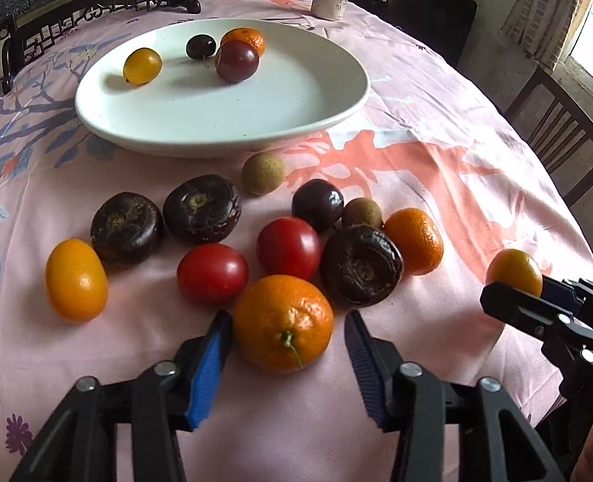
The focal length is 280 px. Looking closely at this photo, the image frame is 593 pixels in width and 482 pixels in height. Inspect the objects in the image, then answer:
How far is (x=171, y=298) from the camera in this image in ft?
0.412

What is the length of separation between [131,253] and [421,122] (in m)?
0.274

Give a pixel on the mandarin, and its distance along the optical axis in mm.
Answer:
(283, 323), 95 mm

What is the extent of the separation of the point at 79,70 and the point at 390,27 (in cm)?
57.1

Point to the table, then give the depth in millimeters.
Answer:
[447,174], 203 millimeters

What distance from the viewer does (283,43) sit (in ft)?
0.856

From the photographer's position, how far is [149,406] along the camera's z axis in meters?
0.055

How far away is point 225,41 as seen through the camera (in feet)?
0.707

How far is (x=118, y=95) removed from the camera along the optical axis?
0.617ft

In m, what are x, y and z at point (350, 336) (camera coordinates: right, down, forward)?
(0.023, 0.040, 0.112)

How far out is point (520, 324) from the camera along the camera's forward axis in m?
0.098

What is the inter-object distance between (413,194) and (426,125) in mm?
115

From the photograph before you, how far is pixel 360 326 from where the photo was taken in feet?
0.340

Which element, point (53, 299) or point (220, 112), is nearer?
point (53, 299)

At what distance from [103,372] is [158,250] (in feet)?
0.235

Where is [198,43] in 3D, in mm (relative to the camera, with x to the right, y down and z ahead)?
(-97, -201, 218)

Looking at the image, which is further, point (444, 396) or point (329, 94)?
point (329, 94)

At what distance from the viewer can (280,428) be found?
0.102 m
